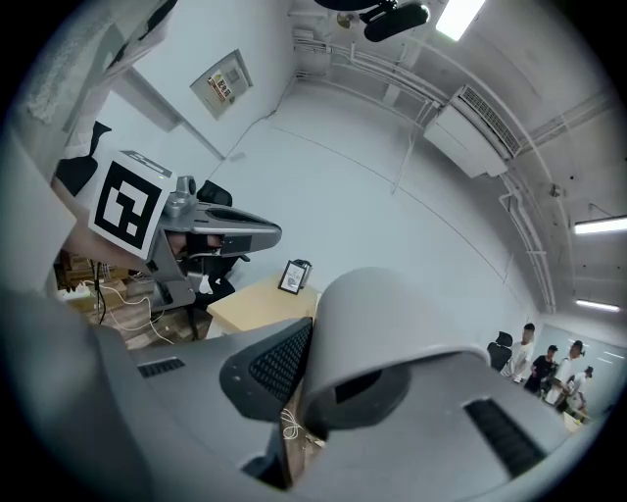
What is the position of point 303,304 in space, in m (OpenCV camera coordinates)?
(-0.079, 0.355, 0.923)

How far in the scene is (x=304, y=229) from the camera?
56.95 inches

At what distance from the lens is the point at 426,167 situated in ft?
4.695

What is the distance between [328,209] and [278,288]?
2.979 ft

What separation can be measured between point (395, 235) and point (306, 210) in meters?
0.952

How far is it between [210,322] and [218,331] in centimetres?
92.6

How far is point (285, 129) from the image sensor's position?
1.479 metres

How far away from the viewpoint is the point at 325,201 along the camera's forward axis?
1447 millimetres

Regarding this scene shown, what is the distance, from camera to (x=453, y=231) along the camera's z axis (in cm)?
140.5

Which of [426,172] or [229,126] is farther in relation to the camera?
[426,172]

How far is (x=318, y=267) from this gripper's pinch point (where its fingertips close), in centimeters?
133.6

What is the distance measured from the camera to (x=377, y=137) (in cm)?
145.0

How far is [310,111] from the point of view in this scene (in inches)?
58.11

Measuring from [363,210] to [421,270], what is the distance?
2.990 feet

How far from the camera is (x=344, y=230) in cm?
143.7

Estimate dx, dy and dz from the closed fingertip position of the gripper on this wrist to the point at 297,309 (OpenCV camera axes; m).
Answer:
(-0.097, 0.289, 0.702)

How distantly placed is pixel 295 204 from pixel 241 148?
3.238 ft

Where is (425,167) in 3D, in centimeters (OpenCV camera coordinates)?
(134.8, -100.9, 143.1)

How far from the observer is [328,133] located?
4.806 feet

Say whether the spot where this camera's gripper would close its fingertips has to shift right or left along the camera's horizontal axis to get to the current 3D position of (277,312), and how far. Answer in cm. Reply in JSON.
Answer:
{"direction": "left", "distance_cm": 17.4}

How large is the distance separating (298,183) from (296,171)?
15.4 cm

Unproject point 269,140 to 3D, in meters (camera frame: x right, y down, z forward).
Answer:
(-0.537, -1.283, 1.479)

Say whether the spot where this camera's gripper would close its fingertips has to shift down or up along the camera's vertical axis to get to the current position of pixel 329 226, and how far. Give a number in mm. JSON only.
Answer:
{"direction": "up", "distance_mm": 275}

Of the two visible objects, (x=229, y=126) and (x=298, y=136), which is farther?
(x=298, y=136)
